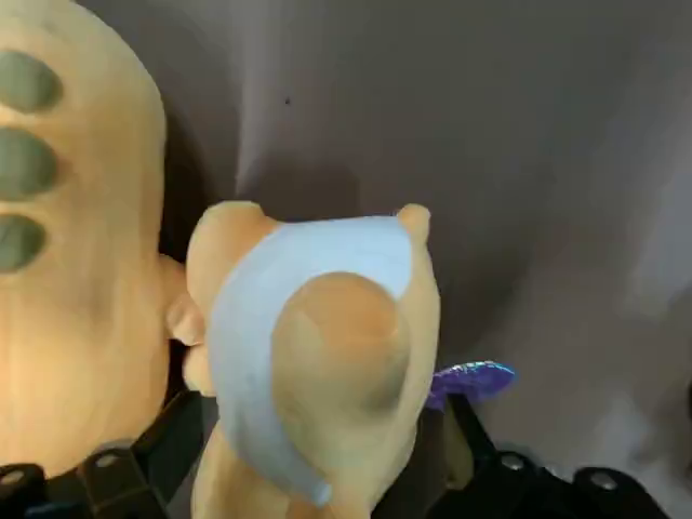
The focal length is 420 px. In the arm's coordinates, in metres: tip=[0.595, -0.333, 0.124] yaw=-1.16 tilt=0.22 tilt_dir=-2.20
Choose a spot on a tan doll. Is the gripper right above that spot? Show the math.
Tan doll: at (92, 302)
Spot straight below the gripper: (325, 401)
Gap right in the image ≈ -0.096 m
Gap up in the image ≈ 0.029 m
Image right, in the arm's axes = (cos(yaw), sin(yaw)) = (cos(-1.16), sin(-1.16)) = (0.399, -0.917)
Image up, in the arm's axes = (-sin(yaw), cos(yaw)) = (0.917, 0.399)
Move = gap right × image right + gap up × image up = -0.096 × (0.399, -0.917) + 0.029 × (0.917, 0.399) = (-0.012, 0.100) m
Goal = tip + move = (0.595, -0.333) + (-0.012, 0.100) = (0.583, -0.233) m
Distance to move = √((-0.012)² + 0.100²) = 0.101 m
Lined up (within 0.02 m)? 0.101 ≥ 0.02, so no
